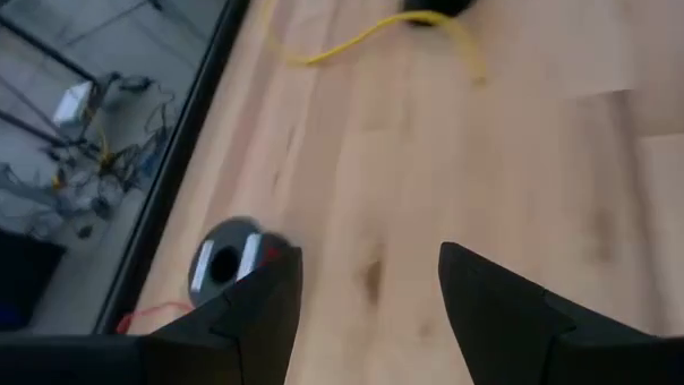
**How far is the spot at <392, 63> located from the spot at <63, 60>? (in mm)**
2844 mm

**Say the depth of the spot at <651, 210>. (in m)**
0.166 m

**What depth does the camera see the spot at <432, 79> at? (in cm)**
26.4 cm

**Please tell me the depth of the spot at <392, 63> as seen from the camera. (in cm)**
29.1 cm

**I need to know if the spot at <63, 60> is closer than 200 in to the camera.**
yep

